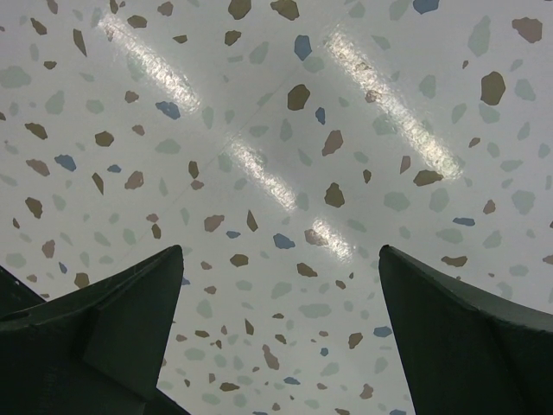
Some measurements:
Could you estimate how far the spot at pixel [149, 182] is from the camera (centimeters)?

Around 27 cm.

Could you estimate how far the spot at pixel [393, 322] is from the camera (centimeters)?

Around 13 cm.

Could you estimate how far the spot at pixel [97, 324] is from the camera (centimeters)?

Around 8 cm.

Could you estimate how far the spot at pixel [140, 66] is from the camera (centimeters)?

Around 24 cm.

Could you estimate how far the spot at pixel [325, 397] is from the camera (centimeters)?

Around 33 cm.

